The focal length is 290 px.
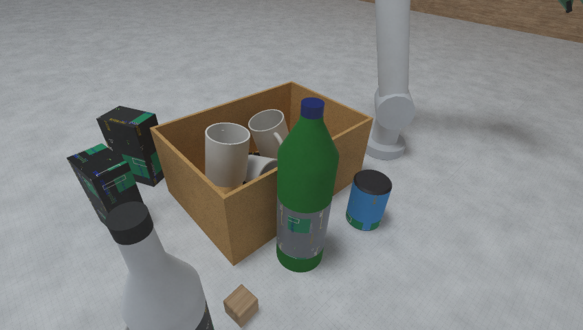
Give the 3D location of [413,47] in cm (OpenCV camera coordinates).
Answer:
(69.1, -66.4, 166.3)

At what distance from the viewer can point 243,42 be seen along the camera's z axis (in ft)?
5.295

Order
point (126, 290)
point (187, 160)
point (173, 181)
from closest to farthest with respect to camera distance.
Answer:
point (126, 290), point (187, 160), point (173, 181)

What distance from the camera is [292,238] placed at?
0.472 m

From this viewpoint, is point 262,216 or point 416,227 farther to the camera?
point 416,227

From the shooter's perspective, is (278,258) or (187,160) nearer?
(187,160)

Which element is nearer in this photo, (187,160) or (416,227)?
(187,160)

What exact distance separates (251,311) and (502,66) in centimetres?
167.3

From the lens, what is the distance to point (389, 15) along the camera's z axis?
2.012 ft

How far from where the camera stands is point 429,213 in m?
0.654

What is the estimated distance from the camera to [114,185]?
0.496m

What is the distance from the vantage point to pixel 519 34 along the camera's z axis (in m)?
2.003

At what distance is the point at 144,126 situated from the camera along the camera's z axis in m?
0.614

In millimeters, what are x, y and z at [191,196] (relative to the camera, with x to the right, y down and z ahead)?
(-187, 59, 549)

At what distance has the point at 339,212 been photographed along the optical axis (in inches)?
25.40

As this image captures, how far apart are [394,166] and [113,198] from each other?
0.645 metres

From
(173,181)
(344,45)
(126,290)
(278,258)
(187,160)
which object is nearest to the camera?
(126,290)

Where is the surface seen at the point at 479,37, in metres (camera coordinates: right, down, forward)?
(1.219, -0.826, 1.903)

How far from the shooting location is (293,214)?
1.441ft

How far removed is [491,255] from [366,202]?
26.8 cm

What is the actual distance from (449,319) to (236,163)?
436mm

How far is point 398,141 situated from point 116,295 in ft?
2.389

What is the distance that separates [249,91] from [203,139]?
50.7 centimetres
